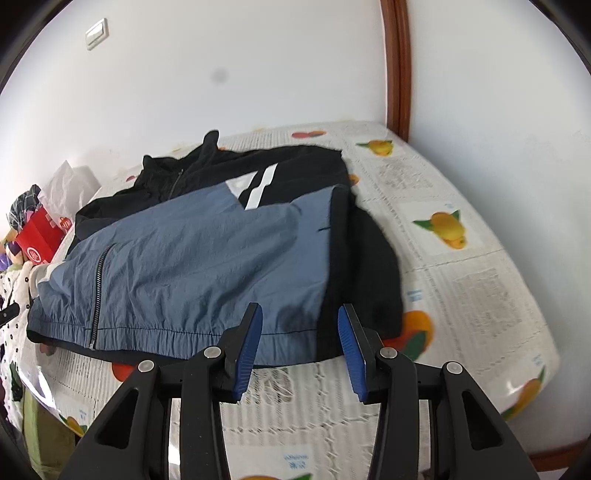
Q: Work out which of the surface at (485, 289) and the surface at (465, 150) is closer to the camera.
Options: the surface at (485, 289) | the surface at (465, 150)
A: the surface at (485, 289)
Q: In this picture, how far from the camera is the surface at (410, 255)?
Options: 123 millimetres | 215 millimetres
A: 215 millimetres
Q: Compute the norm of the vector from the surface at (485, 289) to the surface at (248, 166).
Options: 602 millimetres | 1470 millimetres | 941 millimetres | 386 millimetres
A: 386 millimetres
